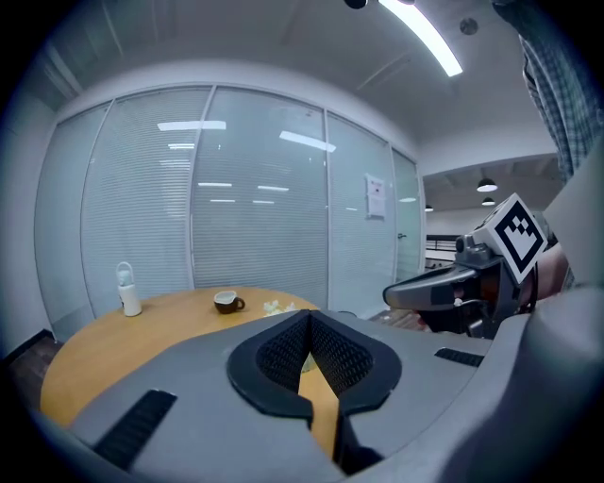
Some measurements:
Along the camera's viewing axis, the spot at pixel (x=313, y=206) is 46.2 in out.
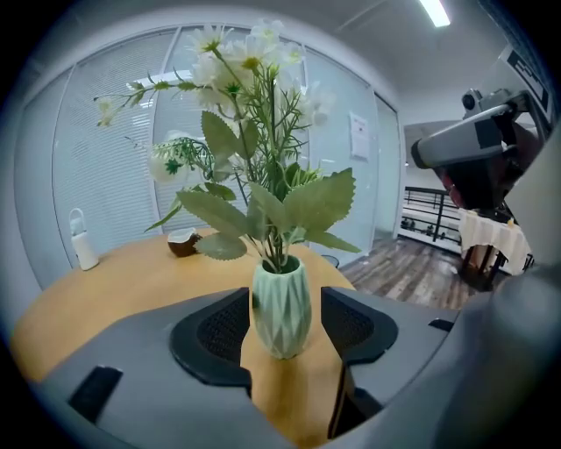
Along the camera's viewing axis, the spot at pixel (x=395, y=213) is 76.9 in out.
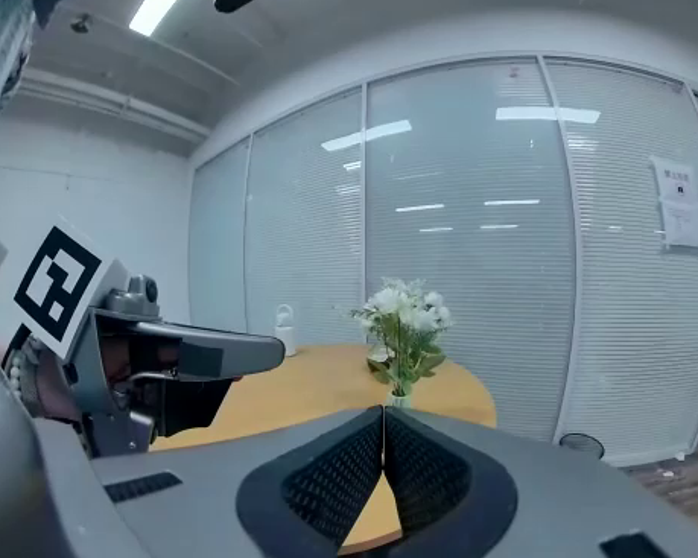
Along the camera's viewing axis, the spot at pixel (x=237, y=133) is 76.9 in out.
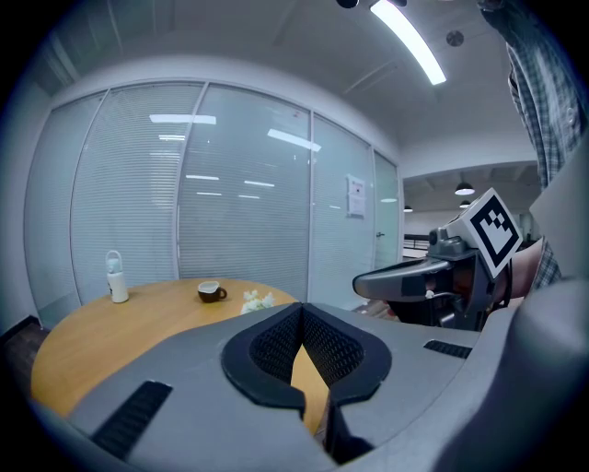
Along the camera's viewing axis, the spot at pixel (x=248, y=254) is 40.4 in out.
